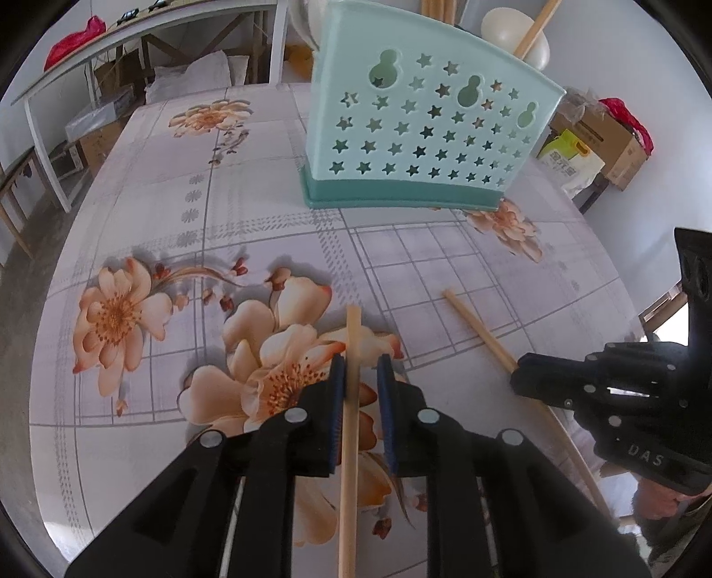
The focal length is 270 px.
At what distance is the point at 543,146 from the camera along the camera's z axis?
0.945 m

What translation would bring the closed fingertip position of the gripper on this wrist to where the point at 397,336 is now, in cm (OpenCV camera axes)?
(2.2, -1.5, 1.7)

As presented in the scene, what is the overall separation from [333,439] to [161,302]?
127 mm

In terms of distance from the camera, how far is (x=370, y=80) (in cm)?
11.4

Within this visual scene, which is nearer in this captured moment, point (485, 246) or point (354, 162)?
point (354, 162)

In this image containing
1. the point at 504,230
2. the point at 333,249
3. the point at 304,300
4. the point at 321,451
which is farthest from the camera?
the point at 504,230

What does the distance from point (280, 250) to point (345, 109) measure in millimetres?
94

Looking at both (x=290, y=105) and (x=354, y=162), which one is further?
(x=290, y=105)

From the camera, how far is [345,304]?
0.499 feet

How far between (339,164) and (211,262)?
103 millimetres

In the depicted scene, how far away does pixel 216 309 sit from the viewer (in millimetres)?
136

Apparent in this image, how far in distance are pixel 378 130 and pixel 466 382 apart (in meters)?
0.159

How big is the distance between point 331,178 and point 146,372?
0.164 m

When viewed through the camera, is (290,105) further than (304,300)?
Yes

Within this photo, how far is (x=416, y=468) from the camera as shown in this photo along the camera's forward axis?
0.067m

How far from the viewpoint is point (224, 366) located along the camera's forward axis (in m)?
0.121

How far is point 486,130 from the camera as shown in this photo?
0.506 ft

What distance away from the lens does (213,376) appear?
11.7cm

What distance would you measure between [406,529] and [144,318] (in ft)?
0.580

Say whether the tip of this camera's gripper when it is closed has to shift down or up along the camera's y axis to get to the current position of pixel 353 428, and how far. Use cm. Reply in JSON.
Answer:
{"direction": "down", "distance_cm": 2.3}

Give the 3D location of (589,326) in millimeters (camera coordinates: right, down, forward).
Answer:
(216, 24, 186)

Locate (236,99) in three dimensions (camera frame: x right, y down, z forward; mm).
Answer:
(-170, -285, 283)

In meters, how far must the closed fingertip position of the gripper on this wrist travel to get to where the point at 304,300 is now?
0.048

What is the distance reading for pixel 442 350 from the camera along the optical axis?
148 millimetres

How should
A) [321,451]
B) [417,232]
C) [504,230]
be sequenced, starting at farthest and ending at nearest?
[504,230], [417,232], [321,451]

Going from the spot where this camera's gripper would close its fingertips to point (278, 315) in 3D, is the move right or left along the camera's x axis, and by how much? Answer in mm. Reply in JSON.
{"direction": "left", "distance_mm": 41}

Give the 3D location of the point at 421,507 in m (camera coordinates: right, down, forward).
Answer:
(0.031, 0.099, 0.100)
